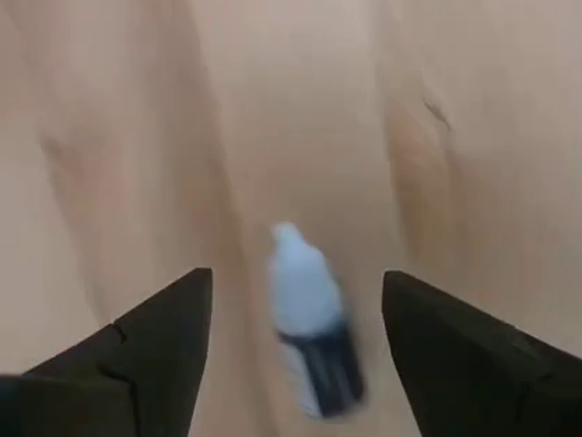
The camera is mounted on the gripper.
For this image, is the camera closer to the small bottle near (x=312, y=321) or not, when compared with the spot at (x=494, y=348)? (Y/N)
N

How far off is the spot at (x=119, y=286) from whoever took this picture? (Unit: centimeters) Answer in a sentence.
From the lens, the spot at (x=119, y=286) is about 13.0 cm away.

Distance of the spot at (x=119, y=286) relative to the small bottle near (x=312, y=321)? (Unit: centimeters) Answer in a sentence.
Going straight from the small bottle near (x=312, y=321) to the spot at (x=119, y=286) covers 5.7 cm.

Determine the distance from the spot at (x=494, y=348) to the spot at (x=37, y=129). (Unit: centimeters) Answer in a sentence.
The spot at (x=494, y=348) and the spot at (x=37, y=129) are 12.3 cm apart.

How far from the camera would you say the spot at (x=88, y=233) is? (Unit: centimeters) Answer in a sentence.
The z-distance from the camera to the spot at (x=88, y=233) is 12.8 cm.

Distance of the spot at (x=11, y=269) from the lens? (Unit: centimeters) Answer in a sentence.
In this image, the depth of the spot at (x=11, y=269) is roughly 13.3 cm.

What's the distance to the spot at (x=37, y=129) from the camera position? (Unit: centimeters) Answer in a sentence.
The distance from the camera to the spot at (x=37, y=129) is 12.2 cm.

